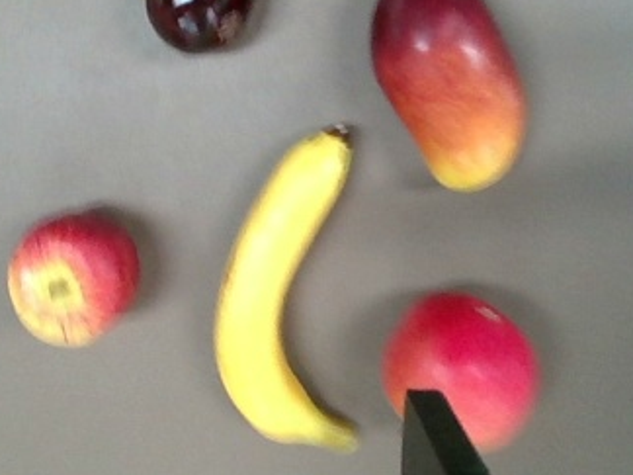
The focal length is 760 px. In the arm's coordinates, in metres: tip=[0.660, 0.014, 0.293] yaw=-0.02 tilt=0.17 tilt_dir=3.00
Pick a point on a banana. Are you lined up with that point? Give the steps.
Banana: at (301, 192)
Spot straight below the gripper: (288, 223)
Offset right in the image ≈ 0.008 m
Offset up in the image ≈ 0.016 m
Image right, in the arm's axes = (cos(yaw), sin(yaw)) = (cos(-0.02), sin(-0.02)) = (1.000, -0.020)
Image up, in the arm's axes = (-sin(yaw), cos(yaw)) = (0.020, 1.000)
Move = offset right × image right + offset up × image up = 0.008 × (1.000, -0.020) + 0.016 × (0.020, 1.000) = (0.008, 0.016) m
Goal = tip + move = (0.660, 0.014) + (0.008, 0.016) = (0.668, 0.030) m
Distance to move = √(0.008² + 0.016²) = 0.018 m
Lined up (within 0.02 m)? 0.018 < 0.02, so yes
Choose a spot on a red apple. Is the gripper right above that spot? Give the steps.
Red apple: at (75, 260)
Spot straight below the gripper: (288, 223)
Offset right in the image ≈ -0.114 m
Offset up in the image ≈ -0.017 m
Image right, in the arm's axes = (cos(yaw), sin(yaw)) = (cos(-0.02), sin(-0.02)) = (1.000, -0.020)
Image up, in the arm's axes = (-sin(yaw), cos(yaw)) = (0.020, 1.000)
Move = offset right × image right + offset up × image up = -0.114 × (1.000, -0.020) + (-0.017) × (0.020, 1.000) = (-0.114, -0.015) m
Goal = tip + move = (0.660, 0.014) + (-0.114, -0.015) = (0.546, -0.001) m
Distance to move = √((-0.114)² + (-0.015)²) = 0.115 m
Lined up (within 0.02 m)? 0.115 ≥ 0.02, so no
